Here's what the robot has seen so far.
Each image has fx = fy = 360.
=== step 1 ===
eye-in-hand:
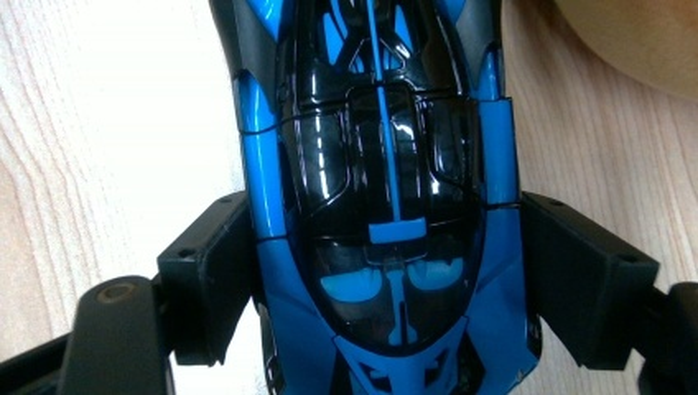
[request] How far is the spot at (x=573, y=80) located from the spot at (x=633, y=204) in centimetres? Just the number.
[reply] 4.4
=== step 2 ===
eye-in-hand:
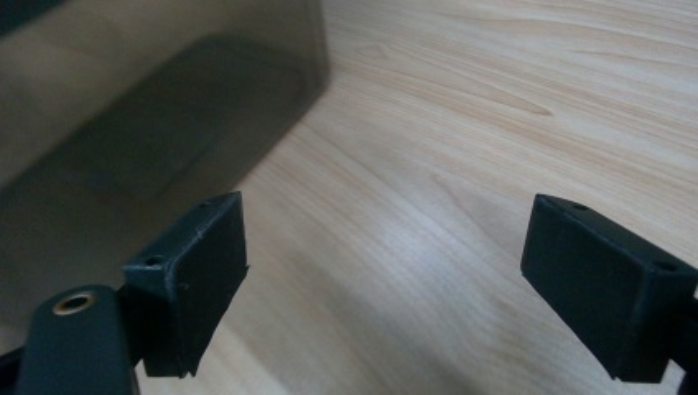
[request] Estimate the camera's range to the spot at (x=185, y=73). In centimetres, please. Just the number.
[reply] 22.9
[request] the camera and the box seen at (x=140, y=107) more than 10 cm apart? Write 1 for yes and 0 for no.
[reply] 1
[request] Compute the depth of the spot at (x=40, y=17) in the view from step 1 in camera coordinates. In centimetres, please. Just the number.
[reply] 9.7
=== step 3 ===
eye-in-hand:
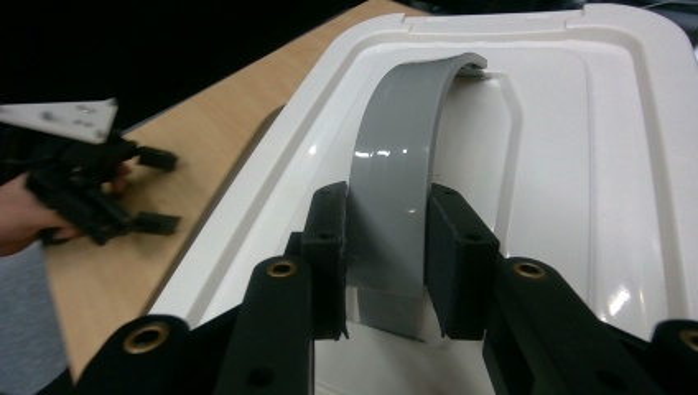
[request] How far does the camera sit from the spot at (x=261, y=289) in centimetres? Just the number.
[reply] 6.6
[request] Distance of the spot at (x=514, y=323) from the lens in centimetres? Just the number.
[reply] 6.3
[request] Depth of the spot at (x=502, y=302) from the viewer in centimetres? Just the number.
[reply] 6.9
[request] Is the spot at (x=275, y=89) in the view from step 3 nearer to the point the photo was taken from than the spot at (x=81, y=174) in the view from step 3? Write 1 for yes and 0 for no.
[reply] 0
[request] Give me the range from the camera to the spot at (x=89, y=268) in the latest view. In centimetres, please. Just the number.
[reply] 35.2
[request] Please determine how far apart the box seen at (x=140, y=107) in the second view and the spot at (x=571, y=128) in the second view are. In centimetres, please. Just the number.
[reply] 23.3
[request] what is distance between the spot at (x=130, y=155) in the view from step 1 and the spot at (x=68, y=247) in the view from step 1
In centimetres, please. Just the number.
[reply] 3.2
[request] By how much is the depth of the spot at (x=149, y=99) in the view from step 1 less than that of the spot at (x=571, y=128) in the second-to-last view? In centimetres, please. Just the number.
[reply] 5.5
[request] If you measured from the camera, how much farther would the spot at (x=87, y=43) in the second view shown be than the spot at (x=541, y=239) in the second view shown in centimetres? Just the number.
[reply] 18.5
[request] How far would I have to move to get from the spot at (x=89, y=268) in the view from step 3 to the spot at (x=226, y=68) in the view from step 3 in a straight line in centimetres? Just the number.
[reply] 48.6
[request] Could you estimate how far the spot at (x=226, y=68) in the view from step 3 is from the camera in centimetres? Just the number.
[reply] 71.1
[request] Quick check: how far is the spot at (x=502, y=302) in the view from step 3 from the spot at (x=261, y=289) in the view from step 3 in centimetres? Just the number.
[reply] 4.6
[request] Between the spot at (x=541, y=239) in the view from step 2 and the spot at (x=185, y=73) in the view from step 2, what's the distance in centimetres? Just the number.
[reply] 22.6
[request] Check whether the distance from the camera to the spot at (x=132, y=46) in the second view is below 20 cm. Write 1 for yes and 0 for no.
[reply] 0
